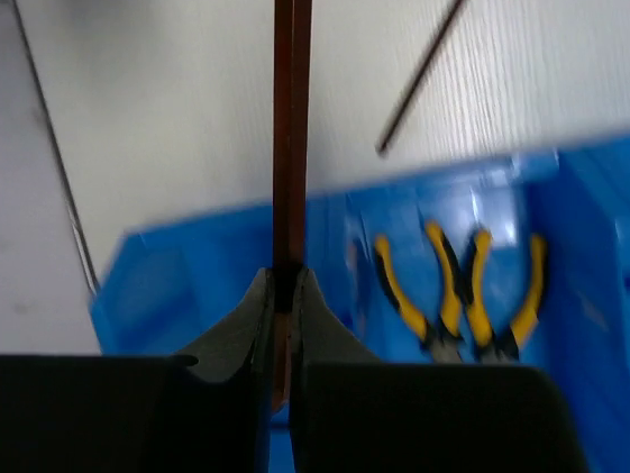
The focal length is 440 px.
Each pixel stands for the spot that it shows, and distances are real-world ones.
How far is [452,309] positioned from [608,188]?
0.451 ft

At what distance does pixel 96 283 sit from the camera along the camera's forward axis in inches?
15.53

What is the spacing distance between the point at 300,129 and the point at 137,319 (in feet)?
0.746

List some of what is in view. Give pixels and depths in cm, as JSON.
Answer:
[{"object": "reddish-brown hex key", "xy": [286, 123], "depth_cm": 12.0}]

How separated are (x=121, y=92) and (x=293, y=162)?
0.292 m

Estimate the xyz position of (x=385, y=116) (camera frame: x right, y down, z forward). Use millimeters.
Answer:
(52, -88, 322)

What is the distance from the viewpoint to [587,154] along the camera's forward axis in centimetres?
24.6

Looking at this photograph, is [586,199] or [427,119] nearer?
[586,199]

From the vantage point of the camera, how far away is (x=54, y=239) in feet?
1.288

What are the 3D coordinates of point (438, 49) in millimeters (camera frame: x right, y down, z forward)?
(87, -131, 306)

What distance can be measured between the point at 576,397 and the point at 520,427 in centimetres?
33.5

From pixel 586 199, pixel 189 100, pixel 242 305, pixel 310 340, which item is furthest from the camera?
pixel 189 100

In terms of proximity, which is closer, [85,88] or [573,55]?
[573,55]

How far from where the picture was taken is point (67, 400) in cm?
3.2

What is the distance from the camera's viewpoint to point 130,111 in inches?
14.02

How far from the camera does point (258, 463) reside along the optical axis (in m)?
0.071

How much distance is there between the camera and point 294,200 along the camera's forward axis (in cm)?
12.9

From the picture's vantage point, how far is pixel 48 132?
37.3 centimetres
